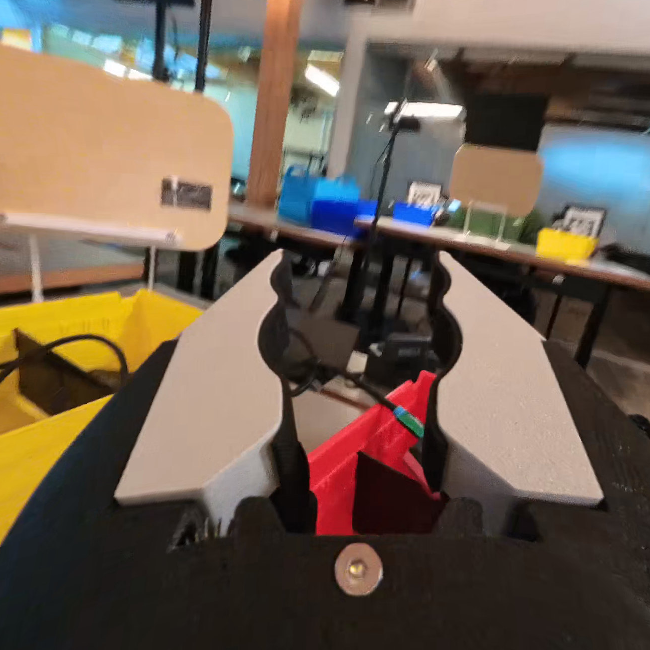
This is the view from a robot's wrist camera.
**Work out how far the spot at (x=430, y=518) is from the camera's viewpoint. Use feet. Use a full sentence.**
The camera is separated from the spot at (x=430, y=518) by 1.0 ft.

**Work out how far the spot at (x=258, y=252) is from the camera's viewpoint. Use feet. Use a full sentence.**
The camera is separated from the spot at (x=258, y=252) by 8.7 ft.

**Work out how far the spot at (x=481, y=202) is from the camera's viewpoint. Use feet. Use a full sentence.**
The camera is separated from the spot at (x=481, y=202) by 5.1 ft.

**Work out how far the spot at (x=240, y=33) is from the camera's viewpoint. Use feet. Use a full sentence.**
The camera is separated from the spot at (x=240, y=33) by 13.7 ft.

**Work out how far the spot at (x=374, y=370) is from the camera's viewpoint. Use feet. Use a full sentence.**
The camera is separated from the spot at (x=374, y=370) by 2.0 ft.

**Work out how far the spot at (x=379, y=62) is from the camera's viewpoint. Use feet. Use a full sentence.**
The camera is separated from the spot at (x=379, y=62) by 12.4 ft.

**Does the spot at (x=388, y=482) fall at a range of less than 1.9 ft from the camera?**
yep

